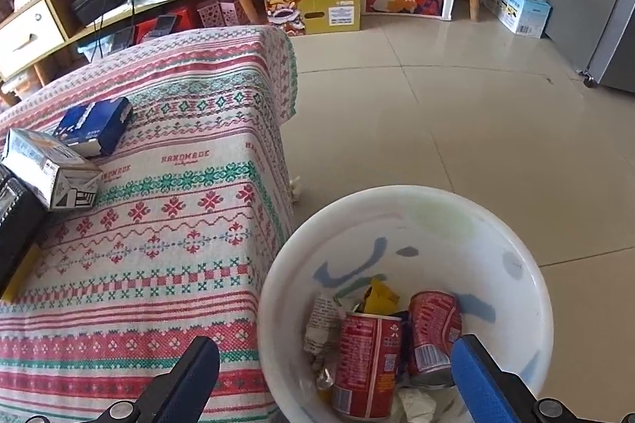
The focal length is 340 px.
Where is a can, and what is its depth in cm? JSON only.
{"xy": [363, 392], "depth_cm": 24.5}
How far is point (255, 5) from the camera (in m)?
0.855
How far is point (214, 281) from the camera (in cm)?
20.0
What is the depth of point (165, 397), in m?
0.075
